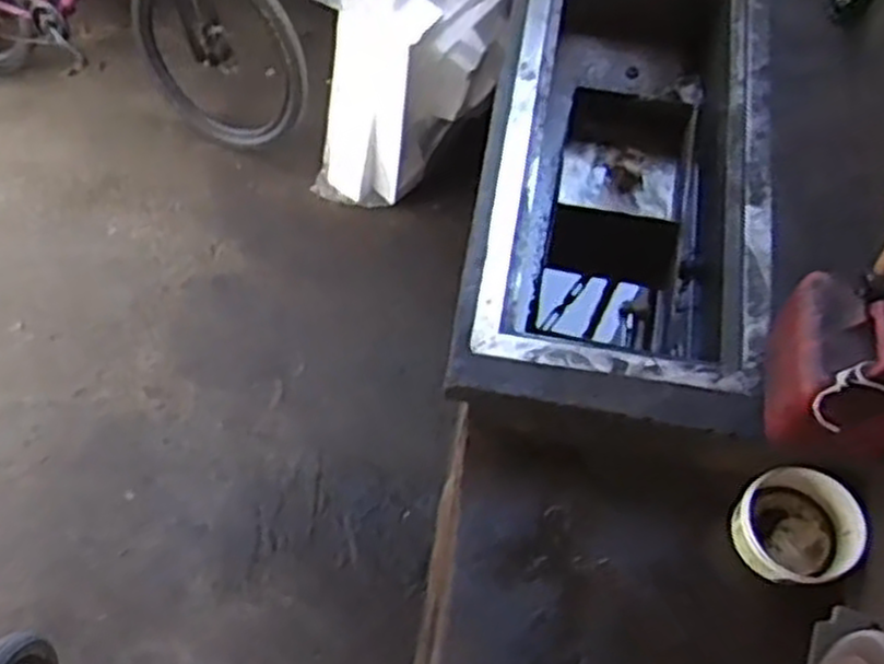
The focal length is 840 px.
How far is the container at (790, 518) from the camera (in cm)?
148.6
